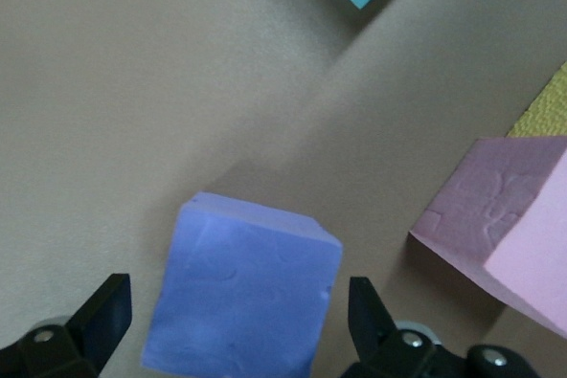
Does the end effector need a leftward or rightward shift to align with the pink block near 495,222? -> Right
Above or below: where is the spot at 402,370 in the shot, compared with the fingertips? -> Below
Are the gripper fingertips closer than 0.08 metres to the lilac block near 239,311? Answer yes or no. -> Yes
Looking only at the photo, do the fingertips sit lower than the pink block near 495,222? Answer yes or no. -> Yes
